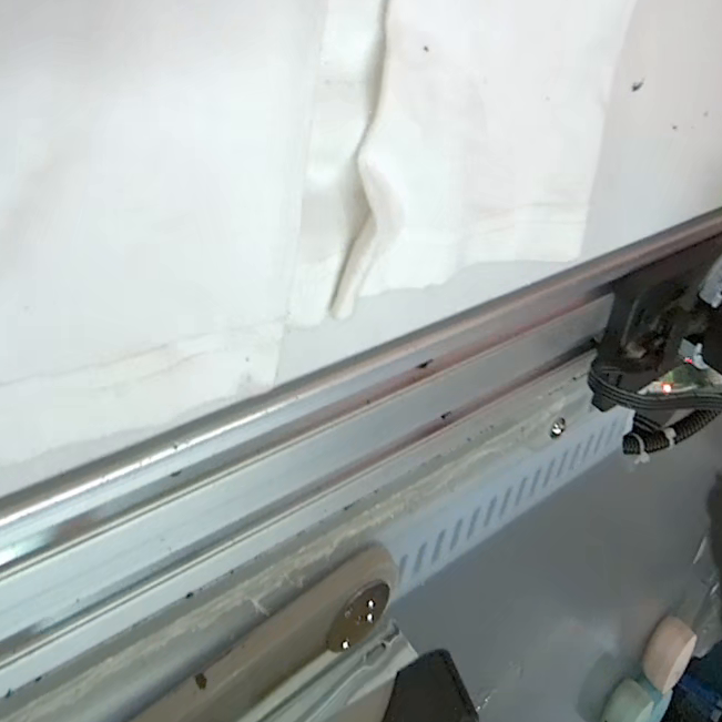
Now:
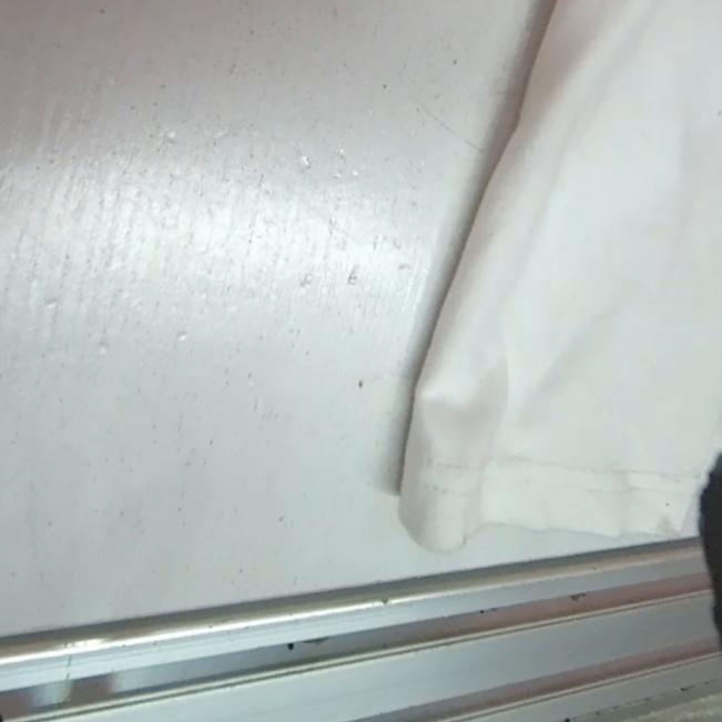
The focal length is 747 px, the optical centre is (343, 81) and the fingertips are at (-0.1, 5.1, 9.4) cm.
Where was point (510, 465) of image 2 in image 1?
out of view
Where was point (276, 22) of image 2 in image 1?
out of view
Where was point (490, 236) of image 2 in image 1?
out of view
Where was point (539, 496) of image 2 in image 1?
[7, 424]
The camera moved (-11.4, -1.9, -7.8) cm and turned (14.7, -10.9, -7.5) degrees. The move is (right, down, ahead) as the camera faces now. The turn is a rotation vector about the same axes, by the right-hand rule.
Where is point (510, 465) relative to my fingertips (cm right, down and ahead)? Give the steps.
In image 1: out of view, so can't triangulate
Depth: about 22.4 cm
Right of the camera: about 5.0 cm
Down from the camera: about 10.8 cm
From the fingertips = (right, down, depth) - fingertips = (5.0, 10.8, 22.4) - (-0.1, 5.1, 9.4) = (5.1, 5.7, 13.0) cm
Between the fingers? no
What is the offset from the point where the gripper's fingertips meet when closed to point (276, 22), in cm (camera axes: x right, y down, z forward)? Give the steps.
In image 1: out of view, so can't triangulate
Depth: about 16.3 cm
Right of the camera = (x - centre x) * depth / focal length = (276 - 343) * 16.3 / 747 = -1.5 cm
Down from the camera = (y - centre y) * depth / focal length = (22 - 81) * 16.3 / 747 = -1.3 cm
From the fingertips = (right, down, depth) - fingertips = (-1.5, -1.3, 16.3) - (-0.1, 5.1, 9.4) = (-1.4, -6.4, 6.9) cm
Between the fingers? no
